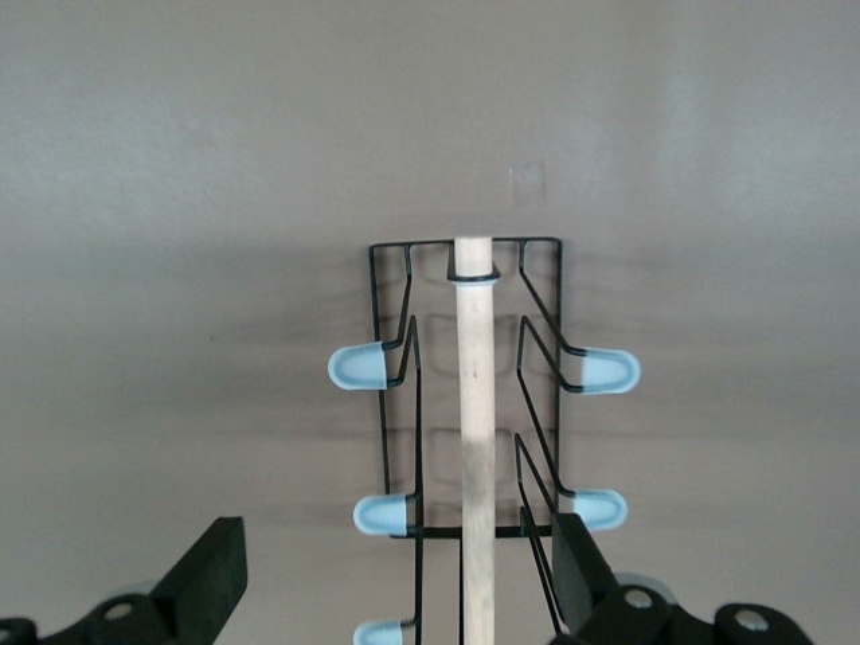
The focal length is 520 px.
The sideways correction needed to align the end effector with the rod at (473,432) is 0.026 meters to the right.
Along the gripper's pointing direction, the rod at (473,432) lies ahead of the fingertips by 0.041 meters.
